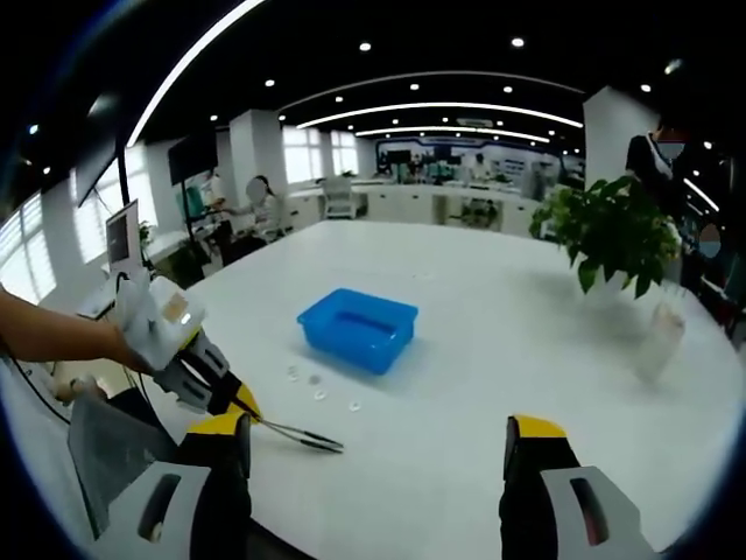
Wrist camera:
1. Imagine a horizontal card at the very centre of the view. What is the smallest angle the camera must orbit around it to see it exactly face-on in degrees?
64
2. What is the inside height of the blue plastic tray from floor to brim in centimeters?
5.0
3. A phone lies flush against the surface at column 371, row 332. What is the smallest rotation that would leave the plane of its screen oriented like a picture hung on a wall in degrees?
89
